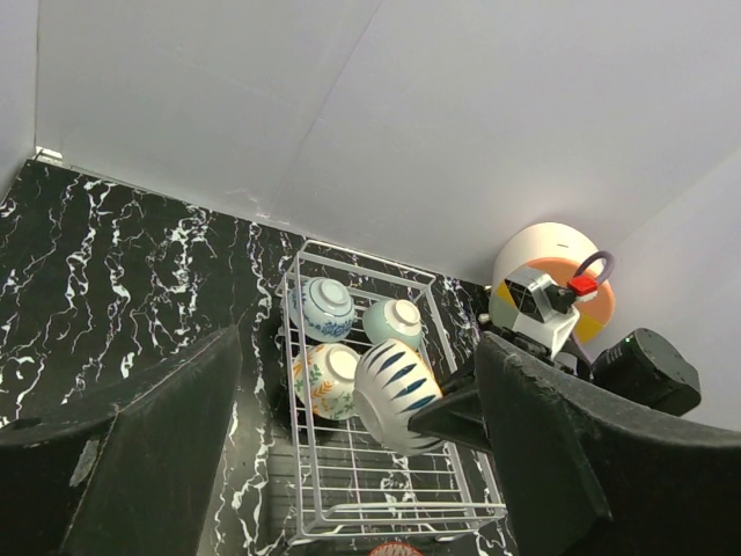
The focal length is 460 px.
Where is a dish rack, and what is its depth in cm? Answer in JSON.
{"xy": [359, 489], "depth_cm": 62.6}
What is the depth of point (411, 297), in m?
0.98
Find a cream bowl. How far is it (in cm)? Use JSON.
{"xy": [395, 382], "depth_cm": 38.9}
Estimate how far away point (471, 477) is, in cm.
73.7
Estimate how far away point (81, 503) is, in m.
0.07
